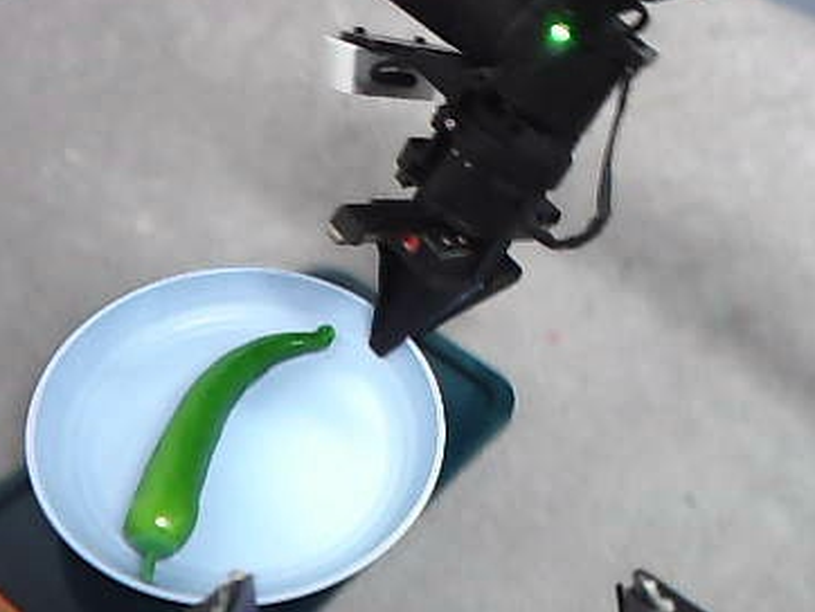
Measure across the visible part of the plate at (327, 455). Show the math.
Real size ≈ 20.7 cm
Opposite edges: (25, 435), (444, 435)
Size in the image = 444 − 25 = 419 px
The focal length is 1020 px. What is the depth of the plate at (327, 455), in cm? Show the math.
Distance = focal length × real size / size in the image = 1020 × 20.7 / 419 = 50.4 cm
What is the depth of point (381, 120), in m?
0.743
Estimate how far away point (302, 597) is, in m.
0.494
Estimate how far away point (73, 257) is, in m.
0.626
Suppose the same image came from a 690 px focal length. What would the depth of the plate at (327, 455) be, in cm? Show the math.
Distance = focal length × real size / size in the image = 690 × 20.7 / 419 = 34.1 cm
